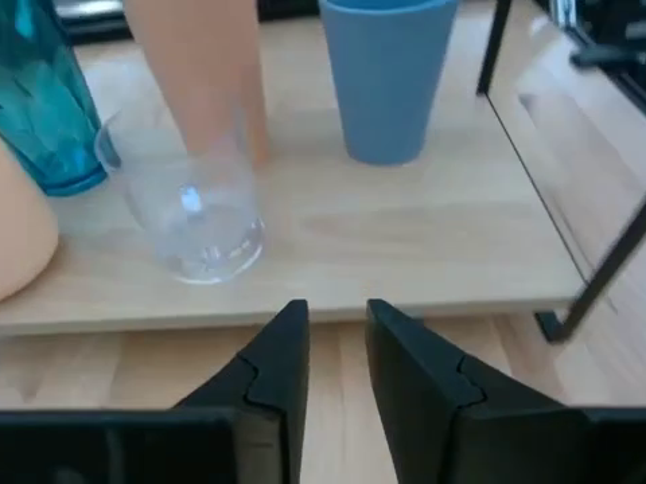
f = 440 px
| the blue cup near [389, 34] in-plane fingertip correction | 0.037 m right / 0.082 m up |
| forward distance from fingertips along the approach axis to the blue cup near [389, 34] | 0.154 m |
